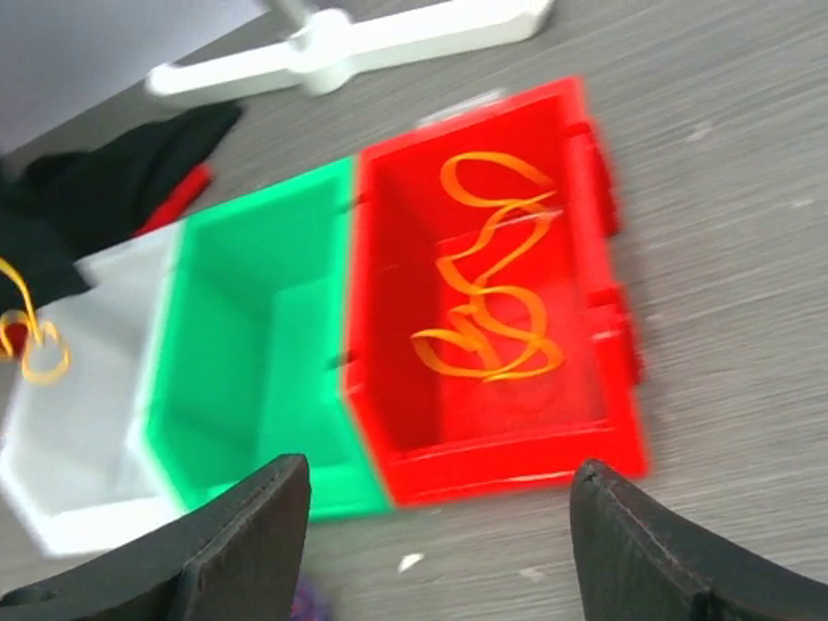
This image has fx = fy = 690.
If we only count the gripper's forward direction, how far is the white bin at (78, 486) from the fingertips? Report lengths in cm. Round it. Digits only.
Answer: 15
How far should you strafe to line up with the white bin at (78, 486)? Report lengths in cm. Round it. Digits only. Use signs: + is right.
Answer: -23
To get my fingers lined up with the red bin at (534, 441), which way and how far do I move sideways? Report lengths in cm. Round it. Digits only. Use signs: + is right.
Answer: 4
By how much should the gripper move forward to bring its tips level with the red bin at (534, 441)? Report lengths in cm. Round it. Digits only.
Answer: 9
